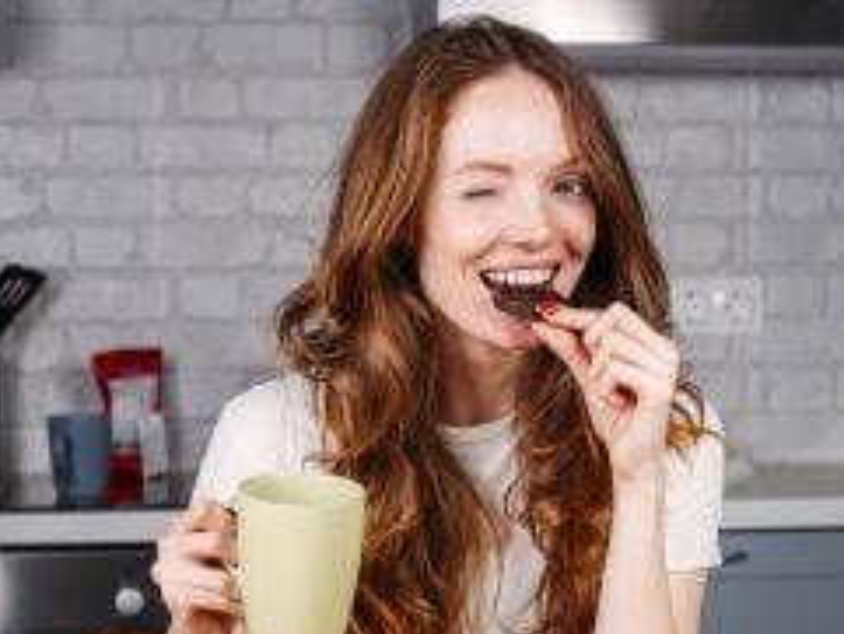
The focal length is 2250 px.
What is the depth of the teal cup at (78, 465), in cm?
367.6
